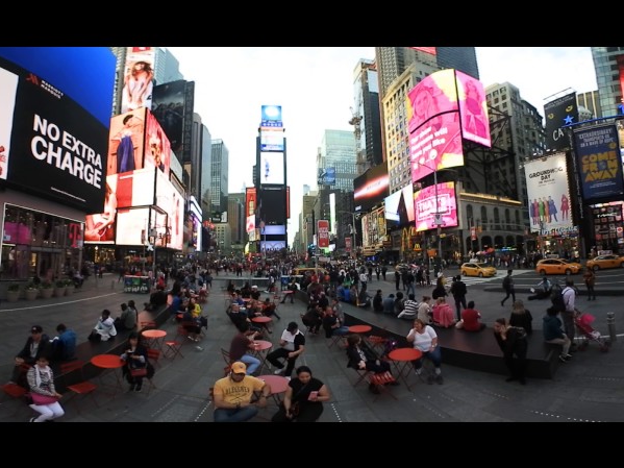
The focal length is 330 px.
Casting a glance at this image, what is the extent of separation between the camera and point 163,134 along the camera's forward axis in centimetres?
6376

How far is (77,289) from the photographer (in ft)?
78.8

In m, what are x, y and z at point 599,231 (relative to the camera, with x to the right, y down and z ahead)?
(42.81, -0.29, 48.46)

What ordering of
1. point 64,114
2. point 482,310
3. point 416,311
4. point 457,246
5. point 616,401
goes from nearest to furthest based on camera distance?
point 616,401, point 416,311, point 482,310, point 64,114, point 457,246

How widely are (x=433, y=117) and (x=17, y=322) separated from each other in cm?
6669

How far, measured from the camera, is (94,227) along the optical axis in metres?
49.7

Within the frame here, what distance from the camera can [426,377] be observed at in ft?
23.7

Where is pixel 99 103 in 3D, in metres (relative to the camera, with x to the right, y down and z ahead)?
(-20.19, -12.38, 31.58)

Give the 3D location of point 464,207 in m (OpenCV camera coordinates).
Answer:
(28.57, -4.86, 61.39)

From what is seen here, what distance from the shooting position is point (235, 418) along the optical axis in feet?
15.6

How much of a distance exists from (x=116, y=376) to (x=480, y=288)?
2270cm

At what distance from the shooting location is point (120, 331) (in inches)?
394

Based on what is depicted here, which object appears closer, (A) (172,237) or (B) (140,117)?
(B) (140,117)

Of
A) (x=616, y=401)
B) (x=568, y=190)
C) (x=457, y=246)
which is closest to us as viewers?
(x=616, y=401)

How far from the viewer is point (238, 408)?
4.86 meters

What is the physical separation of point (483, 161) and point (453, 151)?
18258mm

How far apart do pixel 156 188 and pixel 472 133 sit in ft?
186

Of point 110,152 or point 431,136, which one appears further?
point 431,136

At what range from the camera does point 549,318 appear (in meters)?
7.64

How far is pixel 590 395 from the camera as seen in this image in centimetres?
585

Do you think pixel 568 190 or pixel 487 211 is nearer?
pixel 568 190

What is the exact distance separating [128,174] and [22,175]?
112 ft

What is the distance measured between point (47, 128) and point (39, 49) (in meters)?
5.67
